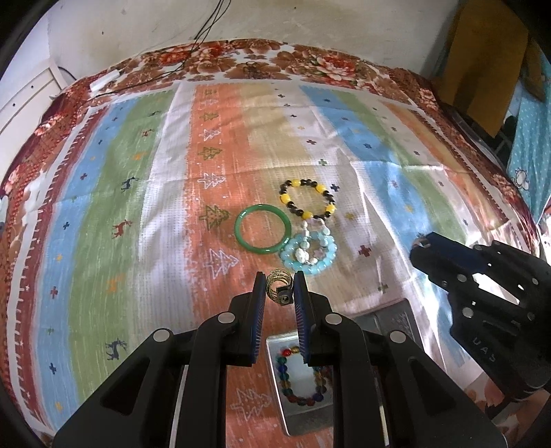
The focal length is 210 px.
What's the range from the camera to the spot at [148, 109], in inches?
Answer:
15.8 inches
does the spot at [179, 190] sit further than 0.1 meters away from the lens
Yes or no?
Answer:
Yes
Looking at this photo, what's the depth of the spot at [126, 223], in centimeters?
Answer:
24.0 centimeters
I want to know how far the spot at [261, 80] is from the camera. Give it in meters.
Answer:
0.549 meters
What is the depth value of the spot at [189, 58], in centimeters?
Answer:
57.3 centimeters
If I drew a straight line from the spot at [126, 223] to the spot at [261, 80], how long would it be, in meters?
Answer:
0.572 meters
